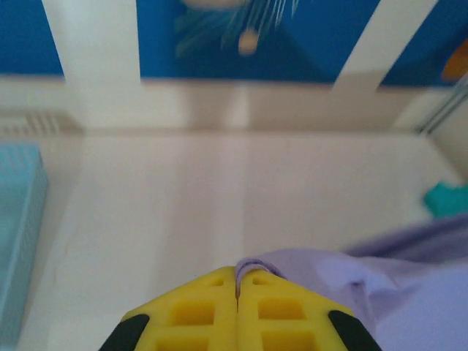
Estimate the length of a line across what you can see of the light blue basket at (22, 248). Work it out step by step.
Real size ≈ 24.0 cm
Edge pixels: (23, 144), (23, 310)
Size in pixels = 310 - 144 = 166 px
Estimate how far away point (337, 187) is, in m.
0.64
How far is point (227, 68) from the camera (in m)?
0.55
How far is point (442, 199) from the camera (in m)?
0.63
